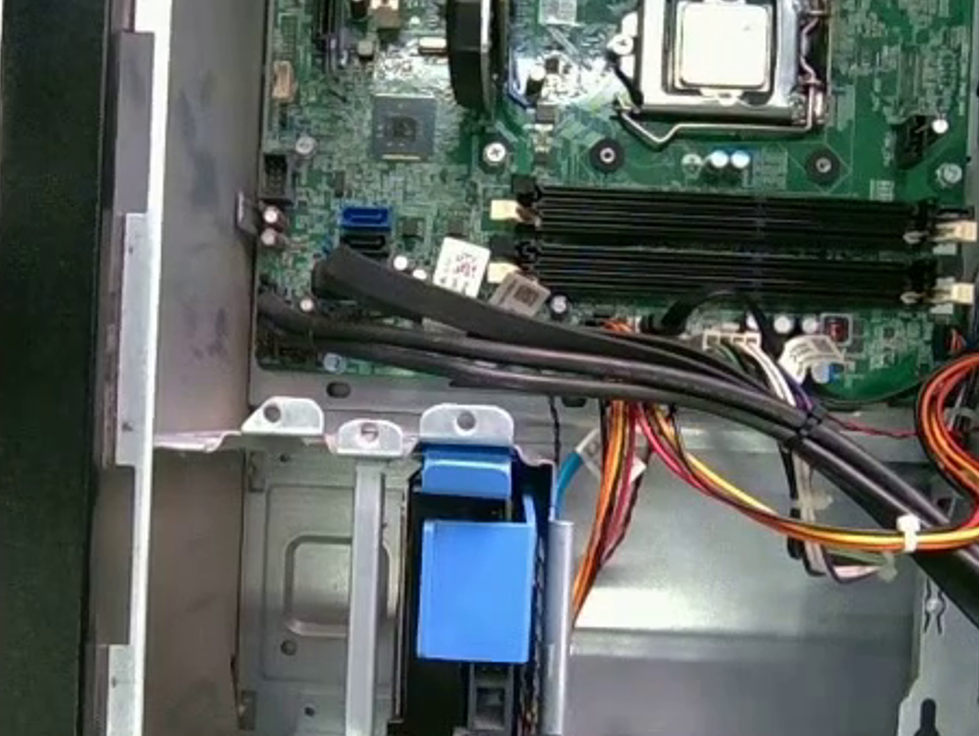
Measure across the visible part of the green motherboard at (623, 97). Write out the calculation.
True size ≈ 24.5 cm
Opposite edges: (266, 97), (969, 97)
Apparent size = 969 - 266 = 703 px
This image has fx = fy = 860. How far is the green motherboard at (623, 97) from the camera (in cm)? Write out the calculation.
Distance = focal length * true size / apparent size = 860 * 24.5 / 703 = 30.0 cm
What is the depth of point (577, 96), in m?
0.299
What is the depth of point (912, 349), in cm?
29.8
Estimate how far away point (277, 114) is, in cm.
30.0
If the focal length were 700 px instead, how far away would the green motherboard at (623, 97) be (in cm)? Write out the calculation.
Distance = focal length * true size / apparent size = 700 * 24.5 / 703 = 24.4 cm
